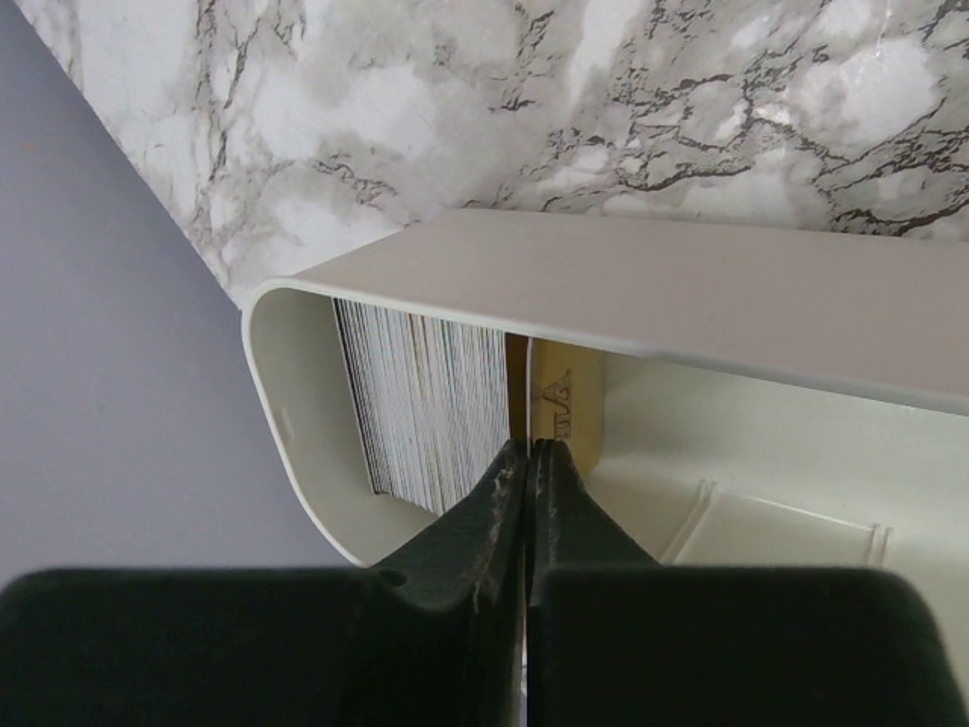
Imagine someone sliding the stacked credit cards seen at (x=421, y=394) over to the white tray seen at (x=830, y=317). Right or left, in the image?
(A) right
(B) left
A
Tell me whether the stacked credit cards seen at (x=421, y=394) has to head closer to the camera or farther from the camera to reach the white tray seen at (x=830, y=317).
(A) farther
(B) closer
B
